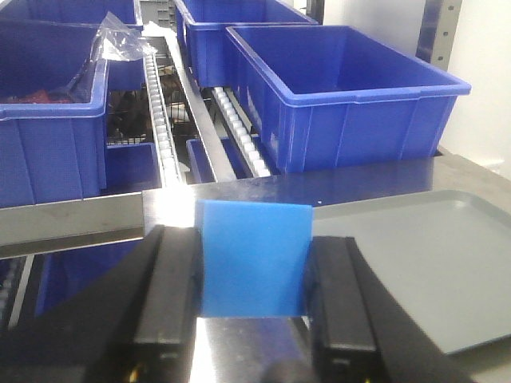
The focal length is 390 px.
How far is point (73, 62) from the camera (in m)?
0.919
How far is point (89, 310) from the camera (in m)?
0.077
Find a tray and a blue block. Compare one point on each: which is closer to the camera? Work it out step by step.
Tray: pixel (423, 264), depth ≈ 46.9 cm
Blue block: pixel (254, 257), depth ≈ 11.7 cm
Compare the depths: 11.7 < 46.9
Closer: blue block
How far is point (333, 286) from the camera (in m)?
0.095
